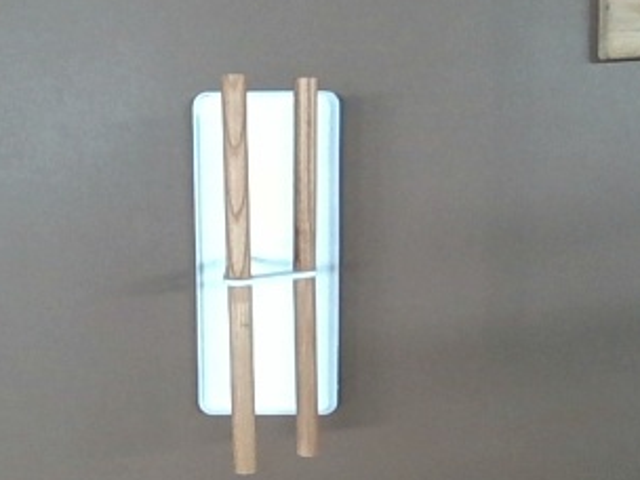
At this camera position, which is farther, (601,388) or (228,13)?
(601,388)

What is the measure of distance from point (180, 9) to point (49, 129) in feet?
0.42

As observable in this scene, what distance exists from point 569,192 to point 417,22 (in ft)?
0.55

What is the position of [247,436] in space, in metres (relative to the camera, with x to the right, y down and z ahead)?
(-0.045, 0.122, 0.497)

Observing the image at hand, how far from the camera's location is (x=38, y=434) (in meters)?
0.61

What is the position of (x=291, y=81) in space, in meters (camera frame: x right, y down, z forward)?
(-0.021, -0.115, 0.603)

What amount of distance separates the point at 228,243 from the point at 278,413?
180 millimetres

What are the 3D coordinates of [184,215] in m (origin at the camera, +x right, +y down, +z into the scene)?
(-0.102, -0.018, 0.607)

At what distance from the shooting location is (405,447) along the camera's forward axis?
63.0cm

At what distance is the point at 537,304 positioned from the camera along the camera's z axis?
0.63m

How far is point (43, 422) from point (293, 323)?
0.22m

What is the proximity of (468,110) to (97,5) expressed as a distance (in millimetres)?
279

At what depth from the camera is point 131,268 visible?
0.61 meters

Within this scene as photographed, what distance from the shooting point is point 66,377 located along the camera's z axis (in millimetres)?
611

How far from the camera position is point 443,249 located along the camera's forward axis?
2.031ft

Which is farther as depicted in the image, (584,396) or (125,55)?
(584,396)

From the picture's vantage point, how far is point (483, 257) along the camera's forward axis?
622mm

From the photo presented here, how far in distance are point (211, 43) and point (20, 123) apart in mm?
152

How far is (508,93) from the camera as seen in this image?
24.11 inches

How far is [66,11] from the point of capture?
1.935 ft
